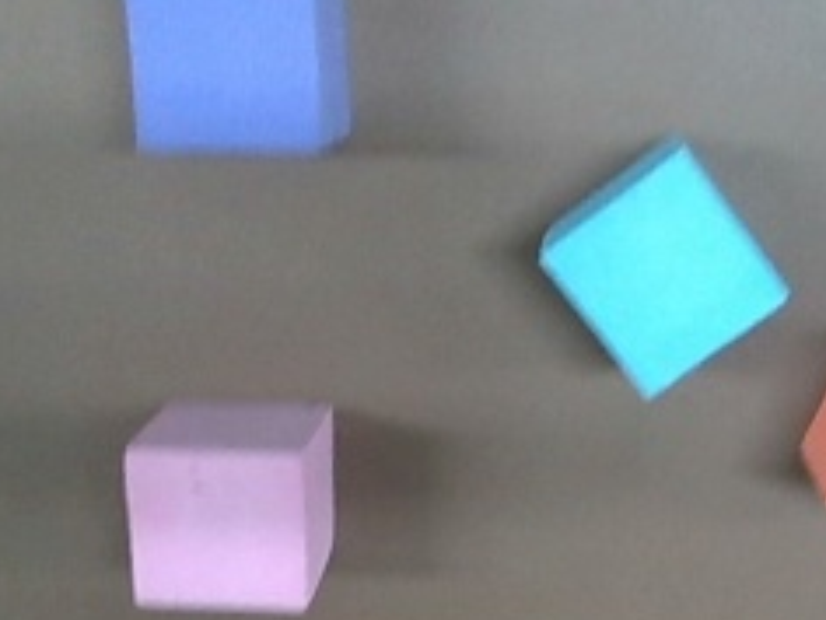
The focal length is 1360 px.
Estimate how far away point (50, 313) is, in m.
0.511
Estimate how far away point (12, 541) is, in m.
0.545
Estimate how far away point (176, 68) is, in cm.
42.1
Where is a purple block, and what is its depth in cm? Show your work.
Position in the image: (225, 481)
Opposite edges: (231, 404), (231, 607)
Size in the image = 607 - 404 = 203 px
Real size ≈ 7.7 cm
Distance from the camera = focal length * real size / size in the image = 1360 * 7.7 / 203 = 51.6 cm
